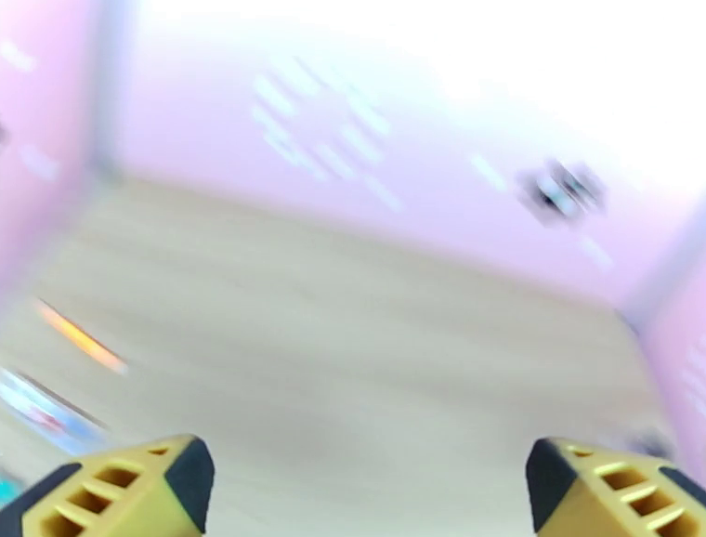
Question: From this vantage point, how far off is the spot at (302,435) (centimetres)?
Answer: 35.8

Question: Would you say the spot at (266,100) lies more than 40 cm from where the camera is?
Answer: yep

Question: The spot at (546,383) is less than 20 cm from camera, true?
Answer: nope

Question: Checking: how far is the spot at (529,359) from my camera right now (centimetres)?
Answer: 53.5

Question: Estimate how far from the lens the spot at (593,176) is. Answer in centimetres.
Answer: 57.2

